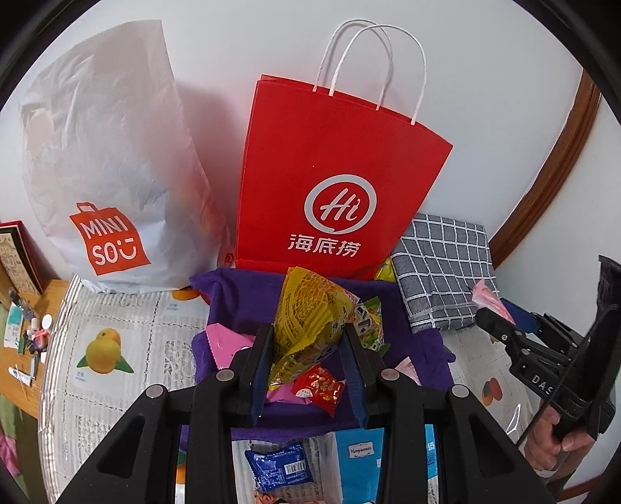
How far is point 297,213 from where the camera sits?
0.26 m

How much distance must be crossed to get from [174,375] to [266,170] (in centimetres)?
24.6

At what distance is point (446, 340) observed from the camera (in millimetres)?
365

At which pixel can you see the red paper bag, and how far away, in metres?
(333,186), 0.238 metres

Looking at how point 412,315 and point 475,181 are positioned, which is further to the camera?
point 475,181

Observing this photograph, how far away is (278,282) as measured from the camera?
0.33 meters

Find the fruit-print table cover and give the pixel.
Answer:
[104,349]

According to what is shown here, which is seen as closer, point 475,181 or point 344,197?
point 344,197

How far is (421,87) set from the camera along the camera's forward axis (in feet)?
0.78

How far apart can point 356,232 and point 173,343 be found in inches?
10.55

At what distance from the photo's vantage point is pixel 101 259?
203 mm

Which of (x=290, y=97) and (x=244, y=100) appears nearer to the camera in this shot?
(x=290, y=97)

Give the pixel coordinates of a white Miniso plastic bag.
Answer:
(104, 166)

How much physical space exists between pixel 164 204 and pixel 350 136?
185 millimetres

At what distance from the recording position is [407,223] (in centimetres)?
29.9

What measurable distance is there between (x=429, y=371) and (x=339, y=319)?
0.964 feet

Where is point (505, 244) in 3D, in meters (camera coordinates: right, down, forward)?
(0.577, -0.071, 0.508)

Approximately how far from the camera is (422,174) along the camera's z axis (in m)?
0.24

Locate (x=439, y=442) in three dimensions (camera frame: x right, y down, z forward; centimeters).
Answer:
(4.5, 5.9, 5.5)

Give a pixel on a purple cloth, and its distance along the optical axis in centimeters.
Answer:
(248,294), 31.7 centimeters

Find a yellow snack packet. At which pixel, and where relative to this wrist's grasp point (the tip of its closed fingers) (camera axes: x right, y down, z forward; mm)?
[310,314], offset (2, -15, -27)

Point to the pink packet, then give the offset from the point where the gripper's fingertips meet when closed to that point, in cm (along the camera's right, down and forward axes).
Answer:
(491, 300), offset (17.4, -0.5, 4.3)

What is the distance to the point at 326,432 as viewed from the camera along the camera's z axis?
202 mm
